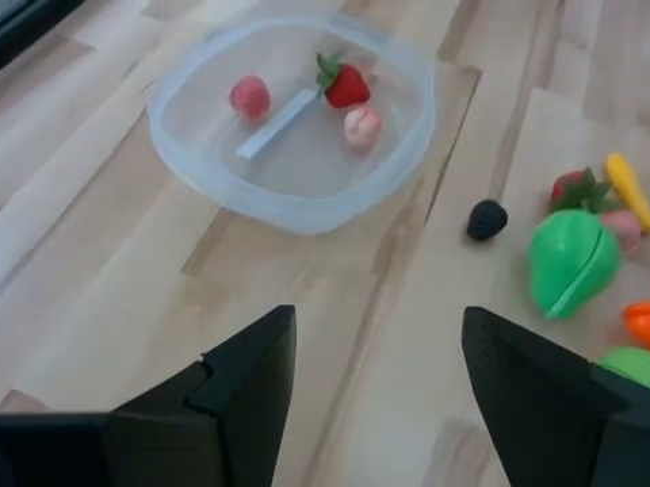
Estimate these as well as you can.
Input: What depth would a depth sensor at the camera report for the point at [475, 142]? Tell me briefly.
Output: Somewhere near 328 millimetres.
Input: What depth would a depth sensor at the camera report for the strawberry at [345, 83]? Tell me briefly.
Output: Somewhere near 315 millimetres.
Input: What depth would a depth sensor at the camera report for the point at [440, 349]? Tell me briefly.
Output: Somewhere near 249 millimetres.
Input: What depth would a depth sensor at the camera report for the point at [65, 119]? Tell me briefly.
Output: Somewhere near 333 millimetres.
